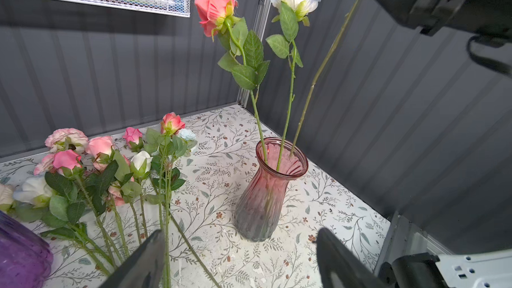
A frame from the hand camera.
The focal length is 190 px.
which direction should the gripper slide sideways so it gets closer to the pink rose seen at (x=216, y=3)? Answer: Left
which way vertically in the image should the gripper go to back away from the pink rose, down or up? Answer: Down
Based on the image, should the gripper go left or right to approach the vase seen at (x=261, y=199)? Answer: Right
